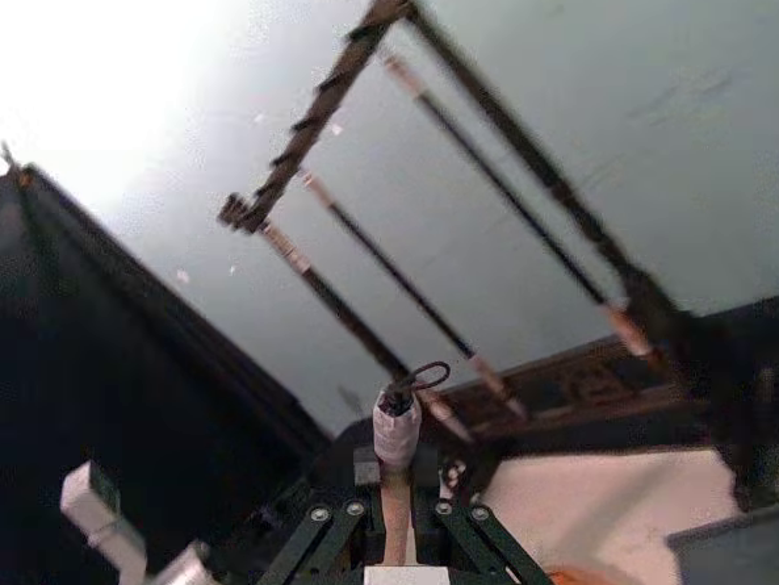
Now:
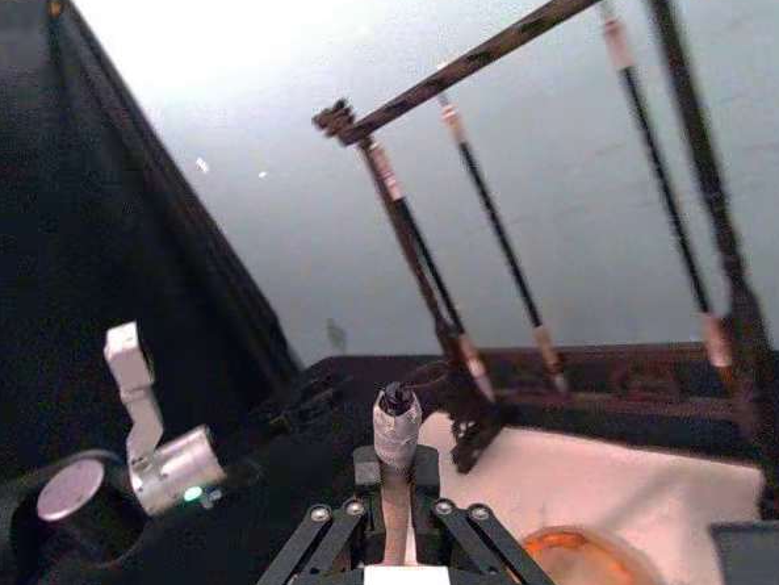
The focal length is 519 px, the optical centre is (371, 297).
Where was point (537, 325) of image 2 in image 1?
[471, 356]
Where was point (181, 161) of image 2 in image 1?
[166, 278]
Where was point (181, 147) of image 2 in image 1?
[162, 266]
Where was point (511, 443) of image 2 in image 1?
[508, 477]
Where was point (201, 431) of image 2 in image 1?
[191, 550]
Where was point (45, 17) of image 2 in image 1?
[15, 191]
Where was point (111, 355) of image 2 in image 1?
[66, 504]
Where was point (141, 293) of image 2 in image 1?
[158, 413]
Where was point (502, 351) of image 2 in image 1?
[456, 389]
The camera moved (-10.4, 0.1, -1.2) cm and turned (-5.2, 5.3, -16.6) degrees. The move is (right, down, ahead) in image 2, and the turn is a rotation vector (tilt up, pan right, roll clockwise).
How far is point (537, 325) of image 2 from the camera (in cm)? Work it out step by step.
Match in image 1: (471, 356)
Lens distortion: small
Without the rotation = (471, 356) rotated by (5.2, -5.3, 16.6) degrees = (408, 328)
Shift in x = 408 - 537 = -129 px
Pixels from centre = 408 - 371 = 37 px
Depth = (focal length * move right - pixels from centre * move ahead) / shift = (519 * (-10.4) - 37 * (-1.2)) / (-129) = (-5397.6 - (-44.4)) / (-129) = -5353.2 / (-129) = 41.5 cm
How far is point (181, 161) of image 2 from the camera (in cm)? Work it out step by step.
Match in image 1: (166, 278)
Lens distortion: small
Without the rotation = (166, 278) rotated by (5.2, -5.3, 16.6) degrees = (128, 161)
Shift in x = 128 - 181 = -53 px
Pixels from centre = 128 - 371 = -243 px
Depth = (focal length * move right - pixels from centre * move ahead) / shift = (519 * (-10.4) - (-243) * (-1.2)) / (-53) = (-5397.6 - 291.6) / (-53) = -5689.2 / (-53) = 107.3 cm
